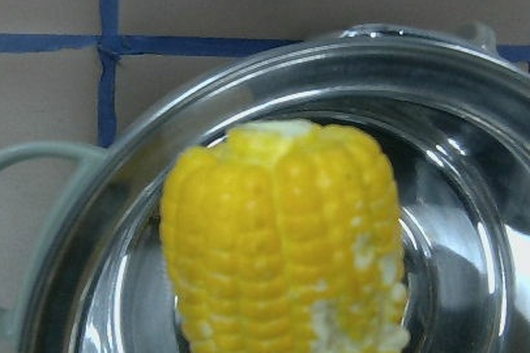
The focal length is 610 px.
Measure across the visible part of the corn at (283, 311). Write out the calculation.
Actual size ≈ 4.9 cm
Opposite edges: (182, 319), (407, 302)
Size in the image = sqrt((407 - 182)^2 + (319 - 302)^2) = 226 px
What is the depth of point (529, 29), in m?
0.348
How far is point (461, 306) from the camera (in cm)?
31.6
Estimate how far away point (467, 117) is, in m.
0.254
